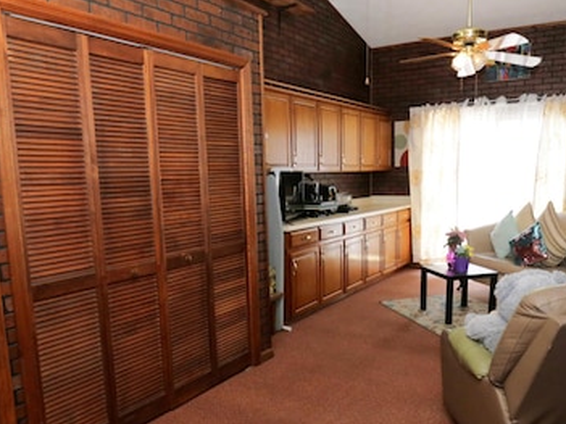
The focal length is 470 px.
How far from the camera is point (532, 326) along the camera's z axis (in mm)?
1694

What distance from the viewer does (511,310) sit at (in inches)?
79.5

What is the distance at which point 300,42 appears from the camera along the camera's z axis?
519 cm

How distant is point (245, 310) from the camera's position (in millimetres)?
3183

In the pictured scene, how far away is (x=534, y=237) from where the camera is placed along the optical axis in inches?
170

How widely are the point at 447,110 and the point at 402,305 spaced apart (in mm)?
2689

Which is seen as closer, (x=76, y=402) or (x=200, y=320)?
(x=76, y=402)

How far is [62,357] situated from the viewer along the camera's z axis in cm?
224

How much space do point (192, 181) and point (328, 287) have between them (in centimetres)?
223

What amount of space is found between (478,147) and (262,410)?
4252mm

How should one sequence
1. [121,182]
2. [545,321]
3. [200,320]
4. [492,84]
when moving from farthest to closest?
[492,84] > [200,320] > [121,182] > [545,321]

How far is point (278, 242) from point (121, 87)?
5.96 ft

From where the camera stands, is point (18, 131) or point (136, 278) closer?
point (18, 131)

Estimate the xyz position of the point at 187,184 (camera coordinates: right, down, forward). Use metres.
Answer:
(-0.52, -0.15, 2.72)

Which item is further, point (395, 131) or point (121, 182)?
point (395, 131)

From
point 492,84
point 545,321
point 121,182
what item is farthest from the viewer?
point 492,84

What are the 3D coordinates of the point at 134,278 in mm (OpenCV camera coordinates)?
(-738, 341, 2496)

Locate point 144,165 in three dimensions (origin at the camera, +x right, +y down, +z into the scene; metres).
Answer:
(-0.69, -0.23, 2.50)

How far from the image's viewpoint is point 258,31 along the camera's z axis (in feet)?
10.4

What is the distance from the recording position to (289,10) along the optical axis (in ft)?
15.4

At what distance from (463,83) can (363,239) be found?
94.9 inches

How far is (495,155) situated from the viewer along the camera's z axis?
5.42 meters

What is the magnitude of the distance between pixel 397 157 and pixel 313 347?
348 centimetres
